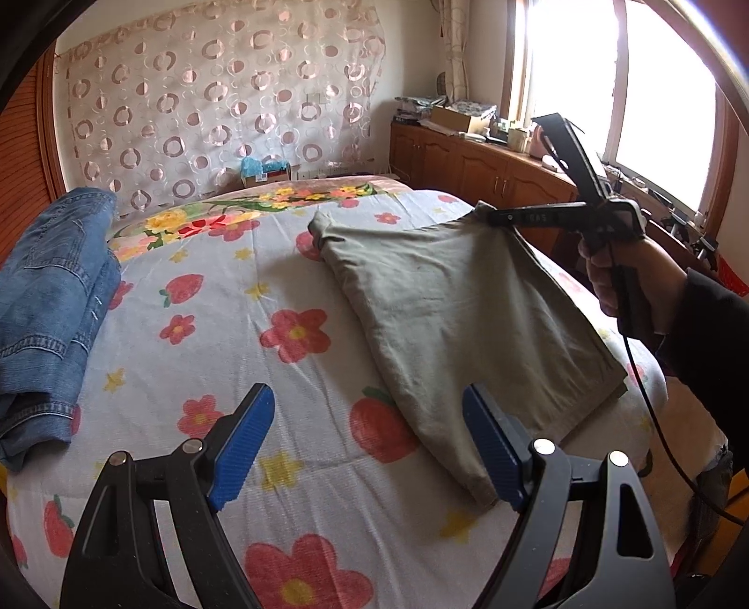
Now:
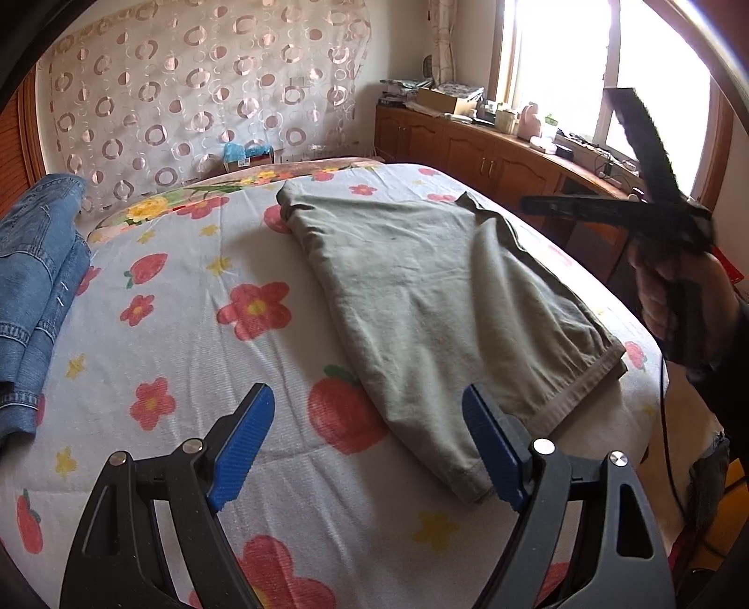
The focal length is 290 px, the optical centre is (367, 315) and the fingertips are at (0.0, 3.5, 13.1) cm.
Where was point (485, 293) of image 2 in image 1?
[502, 321]
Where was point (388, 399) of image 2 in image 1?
[417, 417]
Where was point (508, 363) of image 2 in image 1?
[521, 386]
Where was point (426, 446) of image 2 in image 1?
[450, 458]
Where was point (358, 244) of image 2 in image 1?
[388, 273]
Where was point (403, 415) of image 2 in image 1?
[431, 431]
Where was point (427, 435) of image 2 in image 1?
[451, 449]
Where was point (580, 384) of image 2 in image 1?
[582, 405]
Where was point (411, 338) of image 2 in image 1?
[437, 363]
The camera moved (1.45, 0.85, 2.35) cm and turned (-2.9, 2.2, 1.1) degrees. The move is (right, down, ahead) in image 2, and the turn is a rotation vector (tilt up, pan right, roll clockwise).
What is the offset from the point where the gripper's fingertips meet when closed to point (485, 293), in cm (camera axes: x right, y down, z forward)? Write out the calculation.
Same point in image 1: (502, 321)
Lens distortion: too large to triangulate
Depth ≈ 19.3 cm
Right of the camera ≈ 8.4 cm
Down from the camera ≈ -1.5 cm
From the fingertips = (right, down, depth) − fingertips = (8.4, -1.5, 19.3) − (0.0, 3.5, 13.1) = (8.4, -5.0, 6.2) cm
Is that point where the fingertips would close? no
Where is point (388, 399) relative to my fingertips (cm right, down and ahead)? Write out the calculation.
Same point in image 1: (417, 417)
Lens distortion: too large to triangulate
Depth ≈ 13.3 cm
Right of the camera ≈ 1.0 cm
Down from the camera ≈ 4.0 cm
From the fingertips = (right, down, depth) − fingertips = (1.0, 4.0, 13.3) − (0.0, 3.5, 13.1) = (1.0, 0.5, 0.2) cm
Is that point where the fingertips would close? yes
